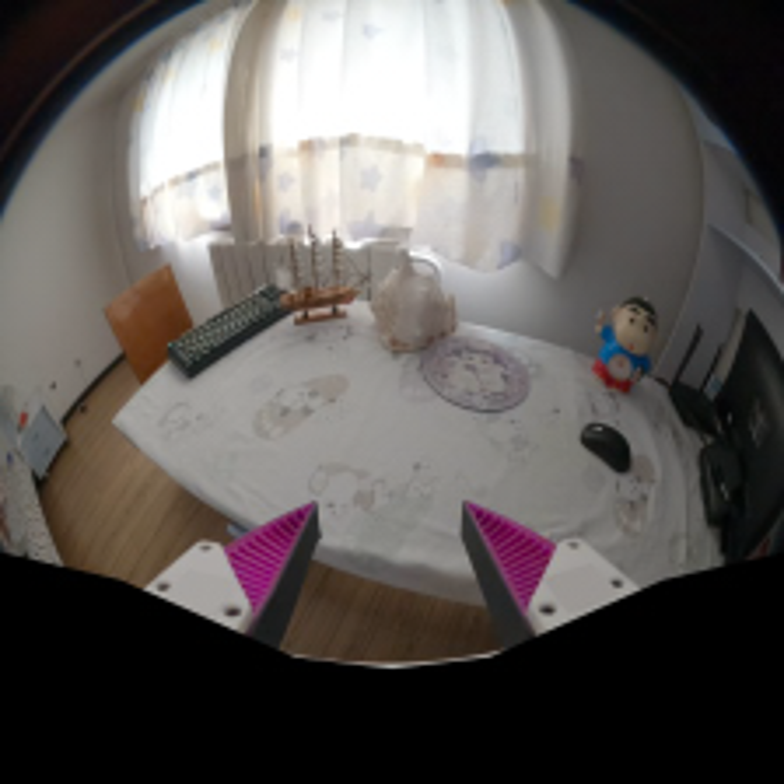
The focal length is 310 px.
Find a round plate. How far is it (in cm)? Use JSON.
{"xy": [477, 376], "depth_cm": 59.8}
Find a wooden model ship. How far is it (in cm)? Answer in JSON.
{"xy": [320, 295], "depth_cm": 67.2}
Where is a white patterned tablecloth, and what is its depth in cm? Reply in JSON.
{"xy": [351, 439], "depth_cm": 48.0}
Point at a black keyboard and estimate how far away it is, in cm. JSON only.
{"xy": [225, 337], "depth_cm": 60.7}
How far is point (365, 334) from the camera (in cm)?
69.0
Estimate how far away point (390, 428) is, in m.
0.498
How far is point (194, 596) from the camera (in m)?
0.060
